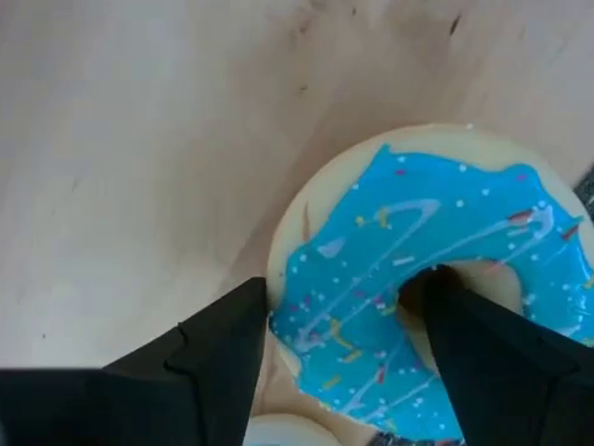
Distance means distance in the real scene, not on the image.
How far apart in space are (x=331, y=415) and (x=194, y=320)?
0.079m

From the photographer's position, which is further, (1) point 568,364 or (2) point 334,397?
(2) point 334,397

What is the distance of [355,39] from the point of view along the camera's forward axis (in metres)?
0.100

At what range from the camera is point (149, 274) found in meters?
0.123

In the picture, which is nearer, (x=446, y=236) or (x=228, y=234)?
(x=446, y=236)

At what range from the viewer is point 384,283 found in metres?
0.088

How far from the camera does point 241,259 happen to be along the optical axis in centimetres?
12.0

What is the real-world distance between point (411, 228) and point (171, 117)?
7.0 cm

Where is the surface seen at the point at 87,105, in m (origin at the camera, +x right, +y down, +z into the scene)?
(-0.056, -0.031, 0.109)

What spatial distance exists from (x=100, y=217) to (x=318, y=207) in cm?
7.0

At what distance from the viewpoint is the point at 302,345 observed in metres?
0.095

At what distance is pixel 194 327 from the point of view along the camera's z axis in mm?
75

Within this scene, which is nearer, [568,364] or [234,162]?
[568,364]

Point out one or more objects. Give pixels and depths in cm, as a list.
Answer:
- cyan-iced donut (374,325): 9.1 cm

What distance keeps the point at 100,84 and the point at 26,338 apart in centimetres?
8.7

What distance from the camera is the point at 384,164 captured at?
0.082m

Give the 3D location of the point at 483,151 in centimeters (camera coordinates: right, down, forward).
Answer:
(3.9, -1.5, 8.1)

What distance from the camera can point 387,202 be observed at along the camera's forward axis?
0.083 metres
